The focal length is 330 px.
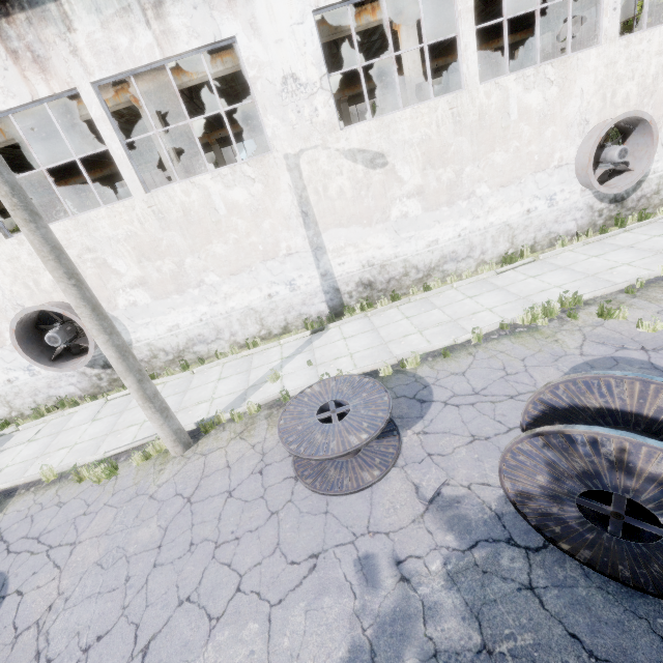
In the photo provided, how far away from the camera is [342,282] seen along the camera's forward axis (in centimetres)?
1109

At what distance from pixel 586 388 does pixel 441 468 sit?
253 cm

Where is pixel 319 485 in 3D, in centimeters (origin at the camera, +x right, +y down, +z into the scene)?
(-20, 260, 560)

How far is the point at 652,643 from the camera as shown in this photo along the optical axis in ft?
10.1

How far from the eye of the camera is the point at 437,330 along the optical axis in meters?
8.92

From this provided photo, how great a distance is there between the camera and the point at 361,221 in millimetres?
10359

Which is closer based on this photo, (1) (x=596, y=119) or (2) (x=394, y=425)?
(2) (x=394, y=425)

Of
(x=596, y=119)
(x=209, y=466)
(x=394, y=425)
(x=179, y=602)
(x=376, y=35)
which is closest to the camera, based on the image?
(x=179, y=602)

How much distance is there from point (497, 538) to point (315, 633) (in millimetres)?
2485

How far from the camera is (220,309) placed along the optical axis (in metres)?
10.9

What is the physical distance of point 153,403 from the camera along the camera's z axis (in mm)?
6875

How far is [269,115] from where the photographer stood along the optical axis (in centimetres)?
891

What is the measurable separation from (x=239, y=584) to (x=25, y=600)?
3820mm

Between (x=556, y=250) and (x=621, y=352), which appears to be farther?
(x=556, y=250)

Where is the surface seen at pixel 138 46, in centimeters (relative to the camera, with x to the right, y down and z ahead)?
(-465, -687, 798)

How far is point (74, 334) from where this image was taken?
34.8ft

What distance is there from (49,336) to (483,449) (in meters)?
11.9

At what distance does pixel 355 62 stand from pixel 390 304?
791 inches

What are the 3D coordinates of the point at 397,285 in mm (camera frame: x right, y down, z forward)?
(2263, -1586, 11406)

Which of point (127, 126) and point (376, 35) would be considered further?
point (127, 126)

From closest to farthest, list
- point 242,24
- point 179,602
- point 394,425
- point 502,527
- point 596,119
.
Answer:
point 502,527 < point 179,602 < point 394,425 < point 242,24 < point 596,119

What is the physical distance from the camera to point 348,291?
1126 centimetres

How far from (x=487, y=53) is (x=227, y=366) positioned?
2608cm
